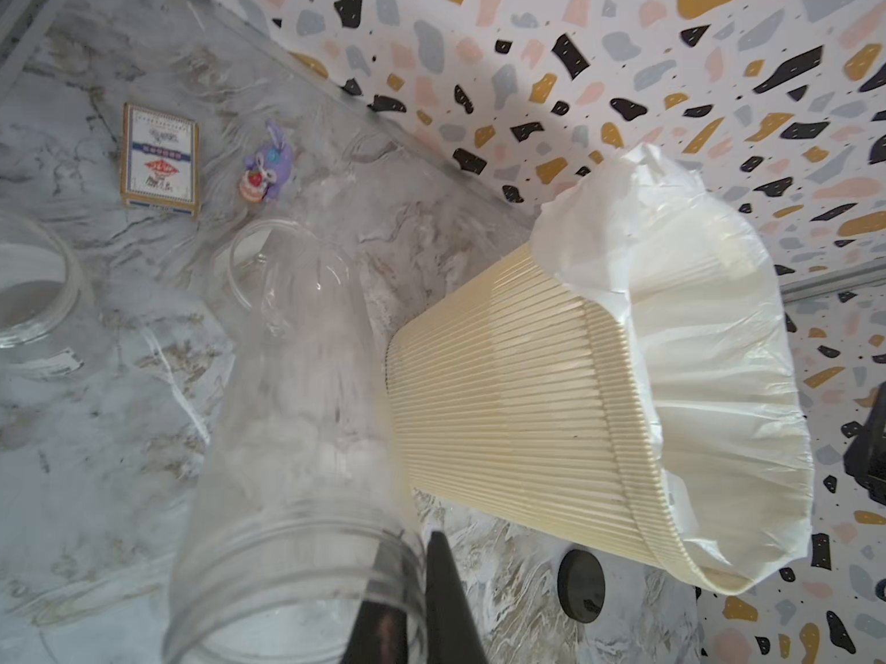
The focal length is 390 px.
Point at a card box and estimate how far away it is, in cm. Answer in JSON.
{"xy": [161, 153], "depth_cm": 36.0}
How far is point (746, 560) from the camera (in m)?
0.25
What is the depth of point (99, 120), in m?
0.35
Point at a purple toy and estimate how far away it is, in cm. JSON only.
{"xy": [266, 163], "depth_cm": 38.8}
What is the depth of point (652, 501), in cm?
19.5
